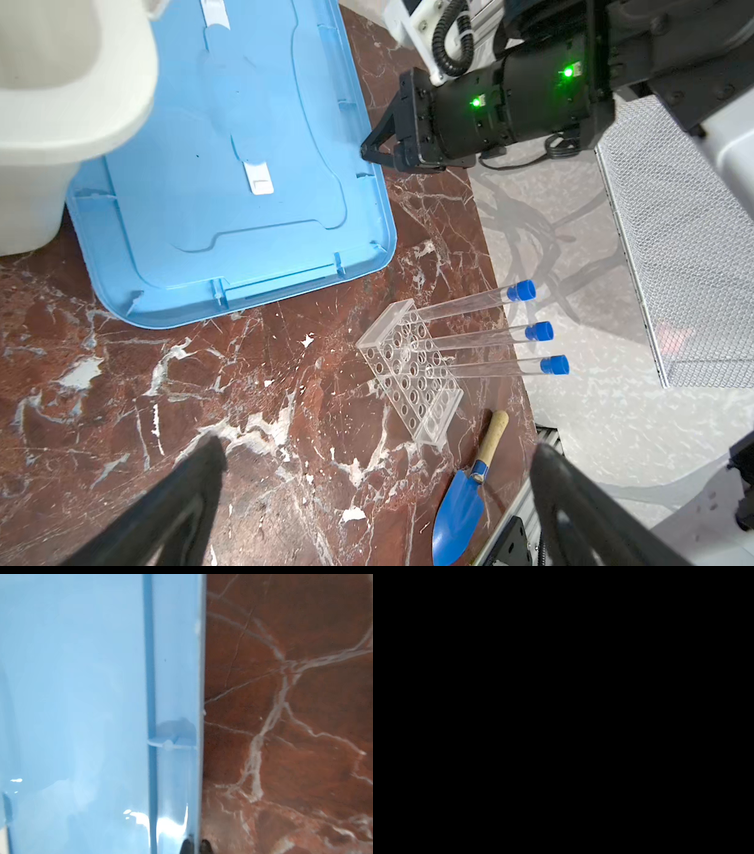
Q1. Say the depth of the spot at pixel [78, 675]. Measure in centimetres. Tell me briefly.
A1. About 11.6 cm.

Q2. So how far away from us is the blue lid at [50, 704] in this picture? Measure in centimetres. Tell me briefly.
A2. Around 12.1 cm.

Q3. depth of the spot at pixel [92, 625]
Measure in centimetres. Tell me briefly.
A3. Somewhere near 11.2 cm.

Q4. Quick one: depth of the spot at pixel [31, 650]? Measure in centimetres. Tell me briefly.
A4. 12.0 cm from the camera.

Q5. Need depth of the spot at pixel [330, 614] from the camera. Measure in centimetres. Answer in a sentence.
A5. Its depth is about 11.6 cm.

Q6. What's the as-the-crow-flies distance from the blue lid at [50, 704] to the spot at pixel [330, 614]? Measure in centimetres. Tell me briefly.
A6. Roughly 16.4 cm.

